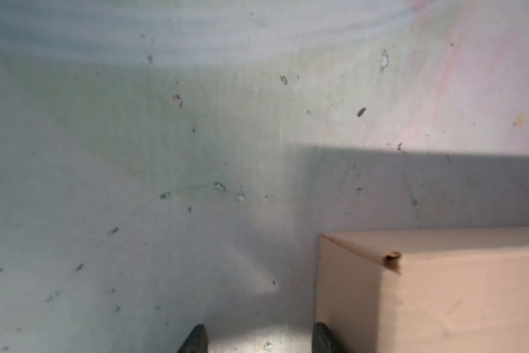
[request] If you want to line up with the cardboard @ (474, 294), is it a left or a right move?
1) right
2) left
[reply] 1
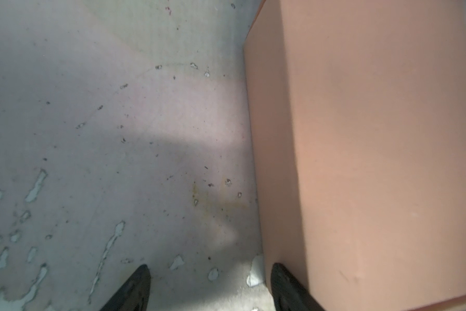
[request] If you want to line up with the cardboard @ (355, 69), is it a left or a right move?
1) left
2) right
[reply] 2
